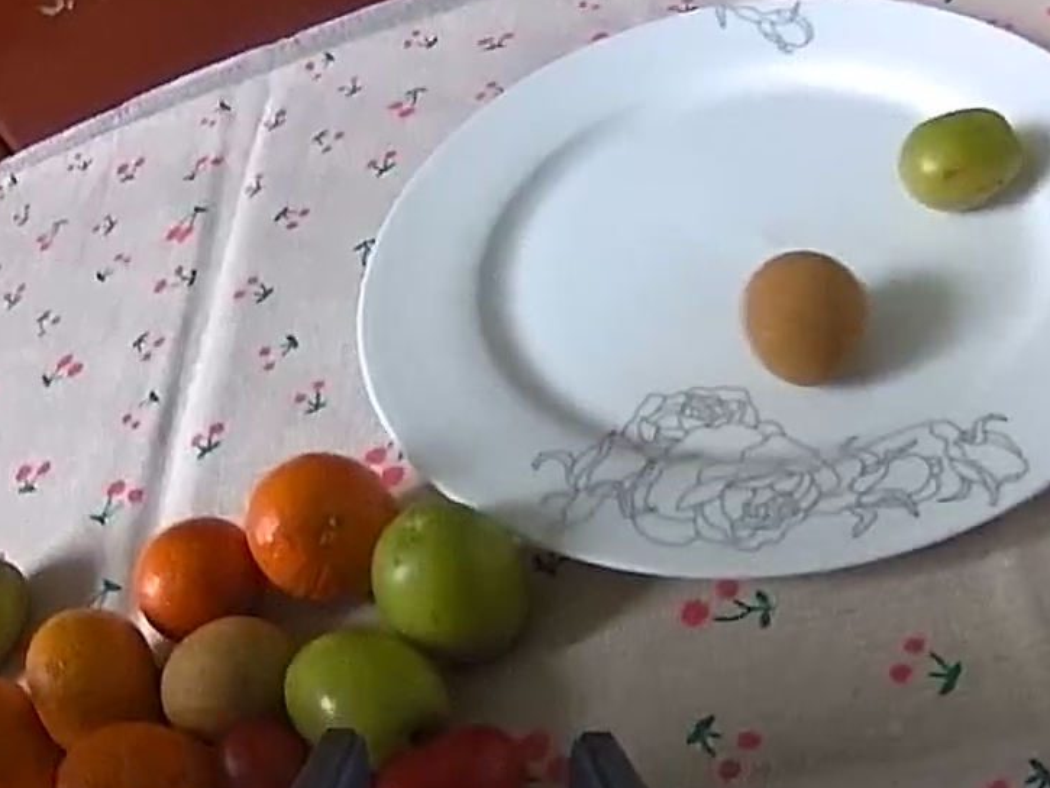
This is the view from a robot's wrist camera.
**How wide does the hand have to open to take the green fruit at (x=452, y=578) (millimetres)? Digits only.**
32

**In this picture, how far from the camera is the green fruit at (x=452, y=578) (millimetres)? Digits only.**
200

**Determine the distance from the white plate at (x=556, y=357) to the orange fruit at (x=2, y=761). Report lengths in millimetres. Digits only.**
156

